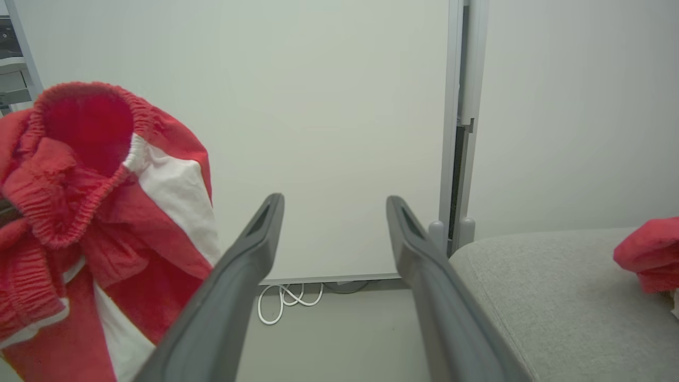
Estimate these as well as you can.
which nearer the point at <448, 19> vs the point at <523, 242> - the point at <523, 242>
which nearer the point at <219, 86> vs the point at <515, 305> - the point at <515, 305>
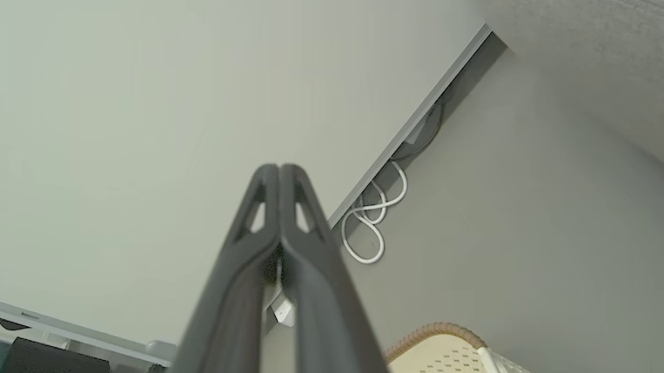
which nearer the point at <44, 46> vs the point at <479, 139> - the point at <44, 46>
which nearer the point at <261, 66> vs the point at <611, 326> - the point at <611, 326>
